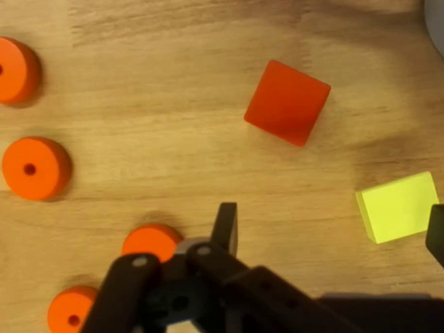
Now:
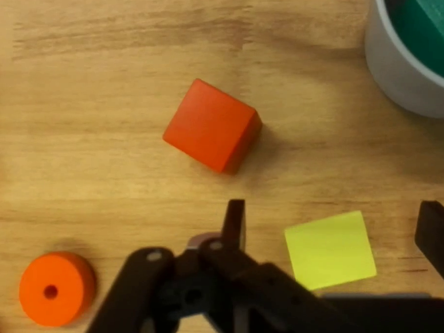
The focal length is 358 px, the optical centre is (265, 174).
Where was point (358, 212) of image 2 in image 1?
[428, 172]
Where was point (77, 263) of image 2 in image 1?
[167, 232]
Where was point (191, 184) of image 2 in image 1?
[263, 154]
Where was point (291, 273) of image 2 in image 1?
[359, 225]
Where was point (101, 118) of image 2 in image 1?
[170, 99]
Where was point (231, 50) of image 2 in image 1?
[290, 21]
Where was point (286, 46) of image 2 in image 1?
[344, 13]
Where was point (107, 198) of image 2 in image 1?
[186, 173]
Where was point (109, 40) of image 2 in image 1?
[167, 19]
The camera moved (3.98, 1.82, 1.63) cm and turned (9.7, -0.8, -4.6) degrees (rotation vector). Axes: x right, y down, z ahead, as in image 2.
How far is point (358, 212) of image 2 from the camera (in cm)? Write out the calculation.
In image 1: (428, 172)
Lens distortion: small
Without the rotation = (428, 172) rotated by (-9.7, 0.8, 4.6) degrees = (434, 247)
Parallax in x = 434 - 358 = 76 px
Pixels from centre = 434 - 265 = 169 px
Depth = (focal length × move right - pixels from centre × move ahead) / parallax = (358 × 3.98 - 169 × 1.63) / 76 = (1424.84 - 275.47) / 76 = 1149.37 / 76 = 15.1 cm
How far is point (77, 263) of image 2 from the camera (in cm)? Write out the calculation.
In image 1: (167, 232)
Lens distortion: small
Without the rotation = (167, 232) rotated by (-9.7, 0.8, 4.6) degrees = (161, 288)
Parallax in x = 161 - 77 = 84 px
Pixels from centre = 161 - 265 = -104 px
Depth = (focal length × move right - pixels from centre × move ahead) / parallax = (358 × 3.98 - (-104) × 1.63) / 84 = (1424.84 - (-169.52)) / 84 = 1594.36 / 84 = 19.0 cm
